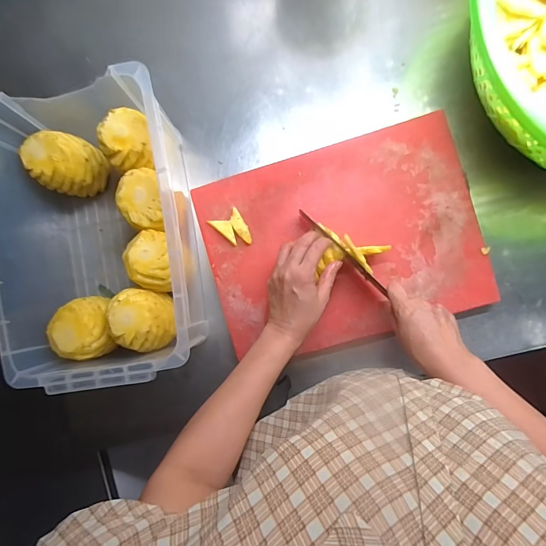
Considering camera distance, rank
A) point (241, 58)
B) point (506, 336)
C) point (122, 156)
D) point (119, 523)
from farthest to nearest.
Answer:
point (241, 58), point (506, 336), point (122, 156), point (119, 523)

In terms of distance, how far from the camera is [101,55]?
61.6 cm

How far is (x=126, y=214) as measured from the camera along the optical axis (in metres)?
0.49

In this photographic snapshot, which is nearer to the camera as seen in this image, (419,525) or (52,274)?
(419,525)

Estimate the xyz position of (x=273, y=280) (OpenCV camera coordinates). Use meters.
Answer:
(0.000, 0.011, 0.478)

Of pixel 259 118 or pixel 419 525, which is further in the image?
pixel 259 118

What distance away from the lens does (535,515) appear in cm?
20.0

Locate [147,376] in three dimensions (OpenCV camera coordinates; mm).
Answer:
(-154, 128, 429)

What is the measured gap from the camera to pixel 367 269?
49.5 cm

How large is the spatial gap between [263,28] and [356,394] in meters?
0.58

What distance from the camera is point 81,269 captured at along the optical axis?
603mm

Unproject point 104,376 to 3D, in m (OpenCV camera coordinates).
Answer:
(-0.209, 0.129, 0.433)

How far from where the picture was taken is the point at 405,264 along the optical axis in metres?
0.54

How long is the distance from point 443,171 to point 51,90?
625mm

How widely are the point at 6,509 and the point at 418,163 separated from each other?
1337 millimetres

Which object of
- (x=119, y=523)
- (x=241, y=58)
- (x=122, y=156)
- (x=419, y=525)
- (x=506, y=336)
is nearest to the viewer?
(x=419, y=525)

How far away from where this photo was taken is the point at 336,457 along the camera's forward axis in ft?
0.77

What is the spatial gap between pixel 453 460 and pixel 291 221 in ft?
1.30

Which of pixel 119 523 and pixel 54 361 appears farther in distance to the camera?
pixel 54 361

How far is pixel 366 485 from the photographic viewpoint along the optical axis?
214mm

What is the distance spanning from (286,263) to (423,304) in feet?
0.59

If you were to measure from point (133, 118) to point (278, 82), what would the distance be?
0.24m

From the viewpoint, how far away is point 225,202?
1.841 feet
